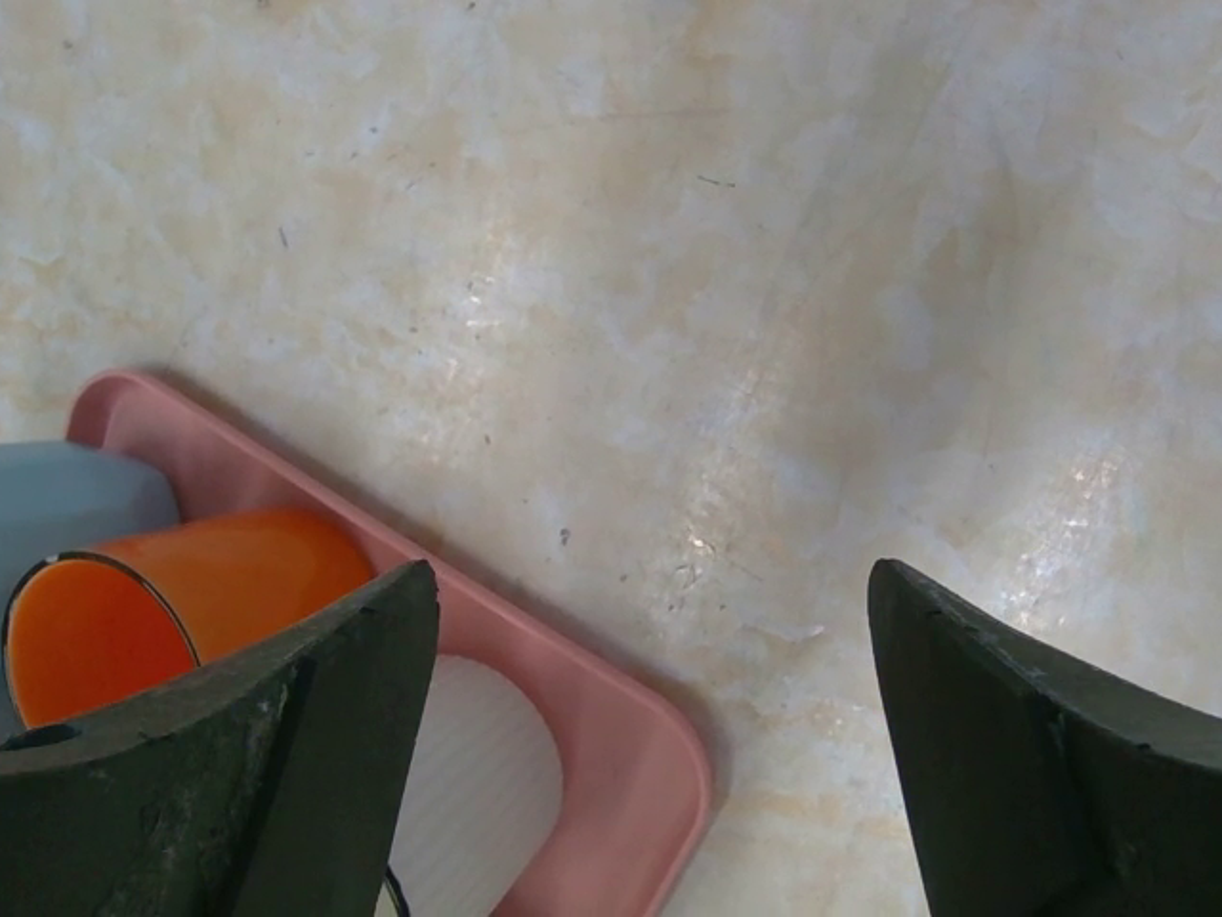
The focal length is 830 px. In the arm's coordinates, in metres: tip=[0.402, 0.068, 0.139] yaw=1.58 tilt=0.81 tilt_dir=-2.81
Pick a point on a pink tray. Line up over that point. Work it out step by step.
Pink tray: at (636, 782)
Where the gripper would land: (778, 489)
Offset right in the image ≈ -0.048 m
Offset up in the image ≈ -0.108 m
Image right, in the arm's axes = (cos(yaw), sin(yaw)) = (cos(1.58), sin(1.58)) = (-0.009, 1.000)
Image up, in the arm's axes = (-sin(yaw), cos(yaw)) = (-1.000, -0.009)
Move = offset right × image right + offset up × image up = -0.048 × (-0.009, 1.000) + (-0.108) × (-1.000, -0.009) = (0.108, -0.047) m
Target = tip + move = (0.402, 0.068) + (0.108, -0.047) = (0.510, 0.021) m
Distance to move = √(0.108² + (-0.047)²) = 0.118 m
Already lined up (within 0.02 m)? 0.118 ≥ 0.02, so no
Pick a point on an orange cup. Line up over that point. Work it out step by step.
Orange cup: at (109, 610)
Where the gripper would land: (778, 489)
Offset right in the image ≈ -0.214 m
Offset up in the image ≈ -0.045 m
Image right, in the arm's axes = (cos(yaw), sin(yaw)) = (cos(1.58), sin(1.58)) = (-0.009, 1.000)
Image up, in the arm's axes = (-sin(yaw), cos(yaw)) = (-1.000, -0.009)
Move = offset right × image right + offset up × image up = -0.214 × (-0.009, 1.000) + (-0.045) × (-1.000, -0.009) = (0.047, -0.214) m
Target = tip + move = (0.402, 0.068) + (0.047, -0.214) = (0.449, -0.146) m
Distance to move = √(0.047² + (-0.214)²) = 0.219 m
Already lined up (within 0.02 m)? 0.219 ≥ 0.02, so no
